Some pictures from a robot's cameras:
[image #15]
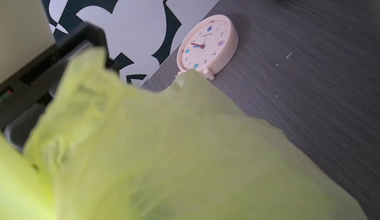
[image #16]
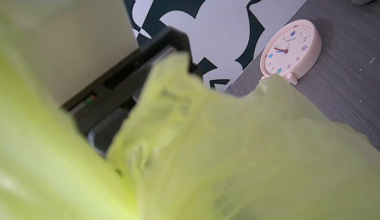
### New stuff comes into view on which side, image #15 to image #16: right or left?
left

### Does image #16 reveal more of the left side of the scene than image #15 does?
yes

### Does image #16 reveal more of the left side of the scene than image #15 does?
yes

